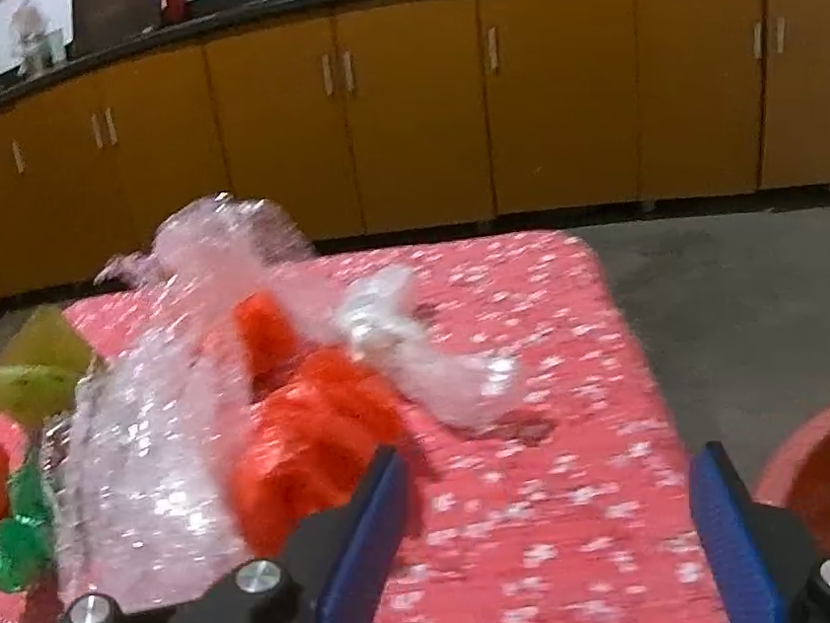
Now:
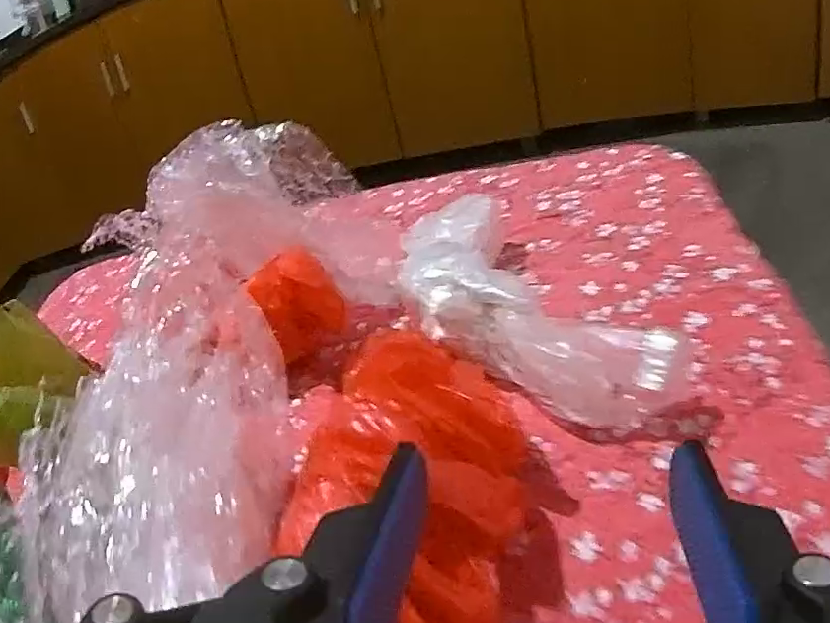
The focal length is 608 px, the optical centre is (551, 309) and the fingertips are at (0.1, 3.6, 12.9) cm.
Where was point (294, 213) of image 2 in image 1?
[263, 270]
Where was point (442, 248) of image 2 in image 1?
[367, 299]
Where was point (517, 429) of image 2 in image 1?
[407, 427]
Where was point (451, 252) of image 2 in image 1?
[373, 302]
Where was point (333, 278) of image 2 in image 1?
[289, 319]
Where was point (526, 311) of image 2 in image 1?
[419, 344]
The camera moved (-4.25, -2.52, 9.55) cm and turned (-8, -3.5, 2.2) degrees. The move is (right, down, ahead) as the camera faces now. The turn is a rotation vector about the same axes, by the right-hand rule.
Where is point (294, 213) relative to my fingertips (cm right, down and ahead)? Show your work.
Match in image 1: (263, 270)
Lens distortion: too large to triangulate
Estimated depth ≈ 24.9 cm
Right of the camera ≈ -11.3 cm
Down from the camera ≈ -4.2 cm
Offset = (right, down, depth) - fingertips = (-11.3, -4.2, 24.9) - (0.1, 3.6, 12.9) = (-11.4, -7.8, 12.0) cm
Between the fingers? no
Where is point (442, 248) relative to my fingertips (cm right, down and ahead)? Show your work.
Match in image 1: (367, 299)
Lens distortion: too large to triangulate
Estimated depth ≈ 26.9 cm
Right of the camera = (x - centre x) * depth / focal length = (442 - 551) * 26.9 / 608 = -4.8 cm
Down from the camera = (y - centre y) * depth / focal length = (248 - 309) * 26.9 / 608 = -2.7 cm
Offset = (right, down, depth) - fingertips = (-4.8, -2.7, 26.9) - (0.1, 3.6, 12.9) = (-4.9, -6.3, 14.0) cm
Between the fingers? no
